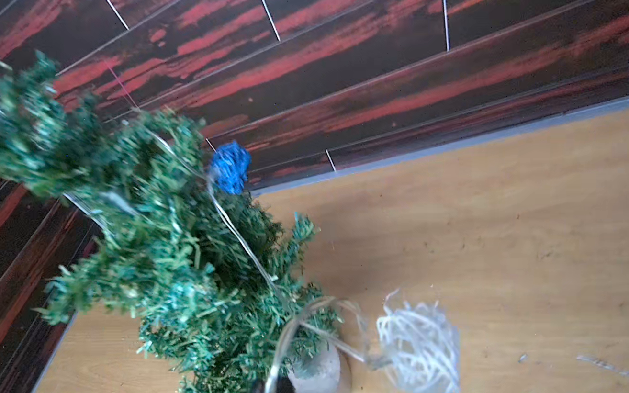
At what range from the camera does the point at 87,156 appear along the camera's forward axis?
0.162 m

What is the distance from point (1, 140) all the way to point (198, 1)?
437 millimetres

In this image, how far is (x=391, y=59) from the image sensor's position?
534 millimetres

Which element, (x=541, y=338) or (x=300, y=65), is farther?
(x=300, y=65)

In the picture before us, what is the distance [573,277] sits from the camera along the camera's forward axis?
425 millimetres

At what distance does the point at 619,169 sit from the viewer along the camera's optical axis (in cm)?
49.6

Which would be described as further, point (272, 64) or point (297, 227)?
point (272, 64)

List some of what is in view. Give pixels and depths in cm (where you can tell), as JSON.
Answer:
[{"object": "blue ball", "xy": [230, 167], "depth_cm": 19.8}, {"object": "string lights", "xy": [420, 351]}, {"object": "squat pale pot", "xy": [319, 376]}]

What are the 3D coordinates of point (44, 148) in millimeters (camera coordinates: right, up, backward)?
(-134, 23, -141)

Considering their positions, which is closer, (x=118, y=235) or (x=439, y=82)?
(x=118, y=235)

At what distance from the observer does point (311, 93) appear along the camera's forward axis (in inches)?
22.85

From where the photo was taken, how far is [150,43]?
52.8 cm

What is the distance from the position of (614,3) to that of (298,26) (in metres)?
0.394

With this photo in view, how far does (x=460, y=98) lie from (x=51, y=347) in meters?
1.001

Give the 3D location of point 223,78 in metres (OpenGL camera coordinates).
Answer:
(-0.167, 0.197, -0.568)

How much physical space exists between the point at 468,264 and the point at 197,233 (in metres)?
0.402

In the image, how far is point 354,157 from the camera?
0.673 m

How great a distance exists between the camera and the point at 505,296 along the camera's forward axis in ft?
1.421
